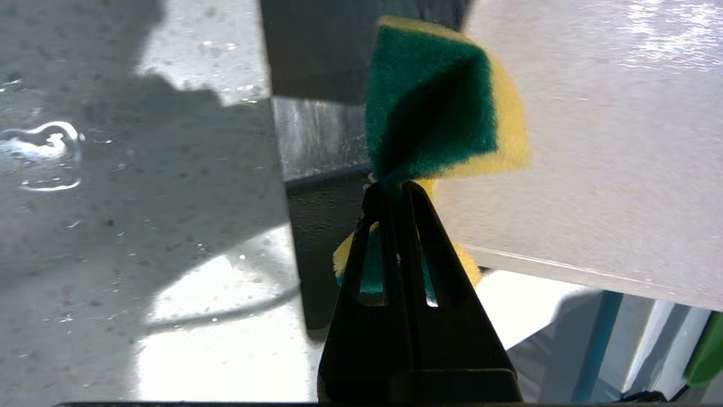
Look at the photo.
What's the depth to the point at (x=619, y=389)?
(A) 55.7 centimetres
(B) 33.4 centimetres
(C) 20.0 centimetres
A
